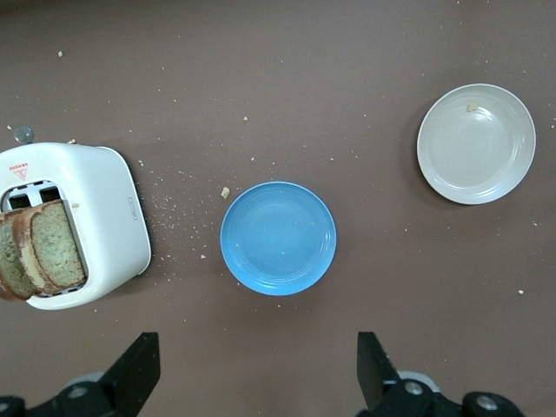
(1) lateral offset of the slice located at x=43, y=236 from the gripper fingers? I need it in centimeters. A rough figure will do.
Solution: Left by 27 cm.
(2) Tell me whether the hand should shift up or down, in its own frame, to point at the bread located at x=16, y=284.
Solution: Down.
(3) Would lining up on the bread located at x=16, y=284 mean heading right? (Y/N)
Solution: N.
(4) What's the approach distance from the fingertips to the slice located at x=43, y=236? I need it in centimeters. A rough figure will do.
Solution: 23 cm.
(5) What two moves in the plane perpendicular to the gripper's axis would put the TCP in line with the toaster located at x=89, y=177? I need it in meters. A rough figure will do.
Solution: Left by 0.25 m and up by 0.08 m.
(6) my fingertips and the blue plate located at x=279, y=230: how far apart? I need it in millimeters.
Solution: 426 mm.
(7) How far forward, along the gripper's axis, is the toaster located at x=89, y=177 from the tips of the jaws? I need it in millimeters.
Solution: 296 mm.
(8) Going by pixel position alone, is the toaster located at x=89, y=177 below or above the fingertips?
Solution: Above.
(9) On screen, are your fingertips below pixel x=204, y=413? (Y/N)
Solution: N.
